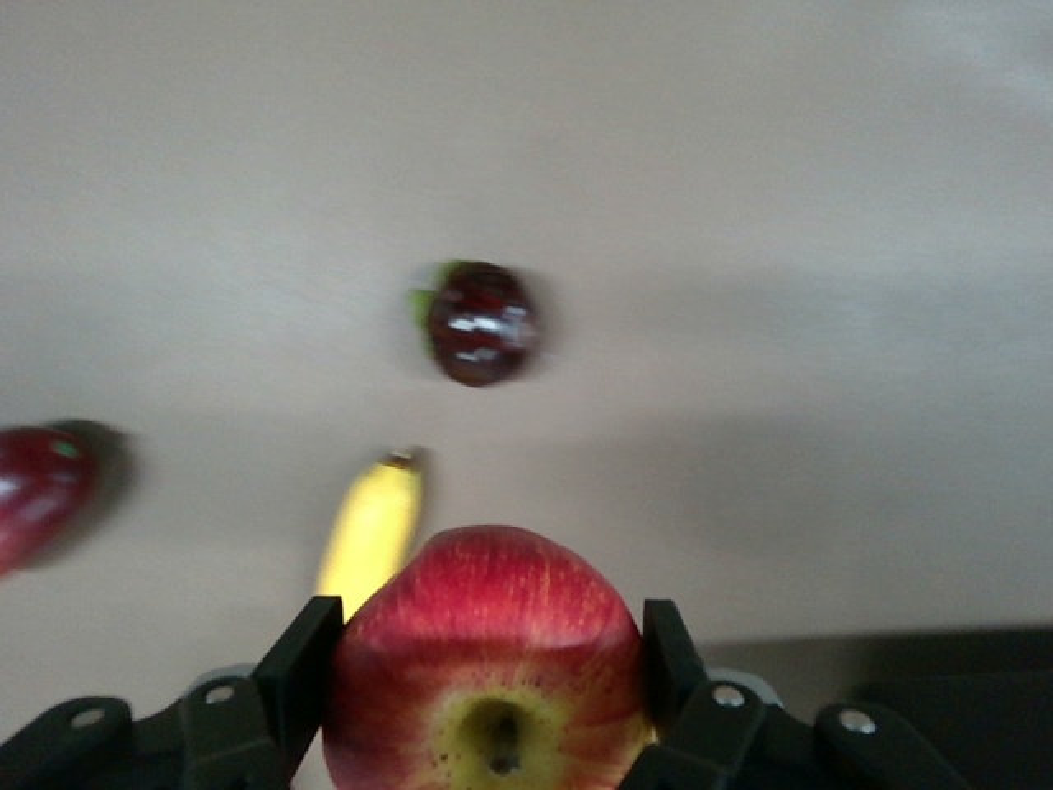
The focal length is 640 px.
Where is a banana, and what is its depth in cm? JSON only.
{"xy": [379, 514], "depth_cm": 32.8}
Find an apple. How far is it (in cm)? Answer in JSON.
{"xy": [487, 670], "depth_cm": 12.0}
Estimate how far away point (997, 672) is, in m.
0.38
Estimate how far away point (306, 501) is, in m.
0.36
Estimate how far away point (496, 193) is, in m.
0.34
